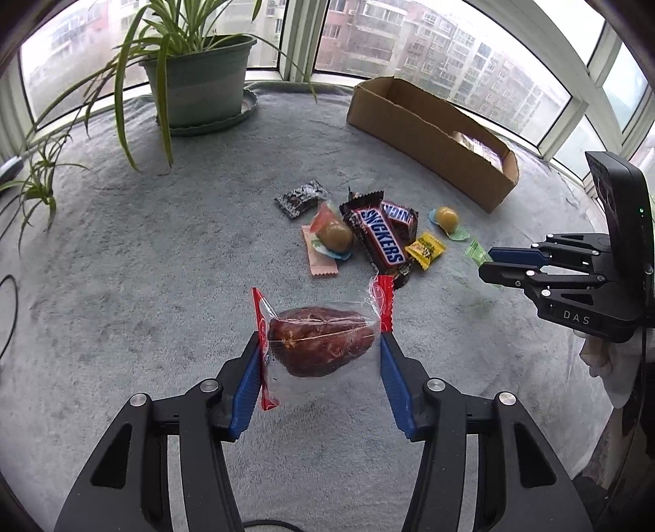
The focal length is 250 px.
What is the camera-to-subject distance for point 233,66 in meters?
0.20

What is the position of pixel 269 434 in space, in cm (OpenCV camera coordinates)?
(-3.4, 10.2, 13.2)

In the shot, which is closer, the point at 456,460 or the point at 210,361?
the point at 456,460

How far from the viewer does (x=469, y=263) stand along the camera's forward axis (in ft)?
0.76

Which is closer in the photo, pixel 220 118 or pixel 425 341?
pixel 425 341

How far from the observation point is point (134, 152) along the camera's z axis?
228 mm

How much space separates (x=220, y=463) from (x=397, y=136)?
0.36 meters

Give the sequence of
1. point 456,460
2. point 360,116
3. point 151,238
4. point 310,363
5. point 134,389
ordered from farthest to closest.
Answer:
point 360,116
point 151,238
point 134,389
point 310,363
point 456,460

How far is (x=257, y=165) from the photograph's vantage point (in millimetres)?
242

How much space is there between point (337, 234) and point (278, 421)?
14.0 cm

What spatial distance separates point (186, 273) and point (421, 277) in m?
0.20

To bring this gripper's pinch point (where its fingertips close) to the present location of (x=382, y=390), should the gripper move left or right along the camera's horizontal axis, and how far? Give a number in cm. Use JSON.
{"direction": "right", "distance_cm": 4.1}

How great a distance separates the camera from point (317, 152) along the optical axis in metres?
0.27

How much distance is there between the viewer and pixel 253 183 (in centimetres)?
22.8

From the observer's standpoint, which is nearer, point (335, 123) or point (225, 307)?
point (225, 307)

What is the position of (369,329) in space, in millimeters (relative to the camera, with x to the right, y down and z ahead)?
(21, 25, 109)

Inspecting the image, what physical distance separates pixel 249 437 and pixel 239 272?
117mm

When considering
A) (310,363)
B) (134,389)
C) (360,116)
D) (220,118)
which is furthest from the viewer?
(360,116)

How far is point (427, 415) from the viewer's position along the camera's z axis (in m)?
0.06

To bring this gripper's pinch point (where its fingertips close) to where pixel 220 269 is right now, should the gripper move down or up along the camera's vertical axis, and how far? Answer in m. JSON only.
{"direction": "up", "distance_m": 0.037}

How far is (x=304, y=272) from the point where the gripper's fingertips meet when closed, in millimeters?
72

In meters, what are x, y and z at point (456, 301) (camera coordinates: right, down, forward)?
(0.121, 0.027, 0.206)

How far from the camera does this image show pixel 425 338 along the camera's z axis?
0.18 meters

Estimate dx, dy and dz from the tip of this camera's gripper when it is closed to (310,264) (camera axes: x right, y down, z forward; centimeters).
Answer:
(-0.9, -4.0, 6.2)

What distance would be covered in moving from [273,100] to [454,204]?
310 mm

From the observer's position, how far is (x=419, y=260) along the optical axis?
20.9cm

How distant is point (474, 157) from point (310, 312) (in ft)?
0.93
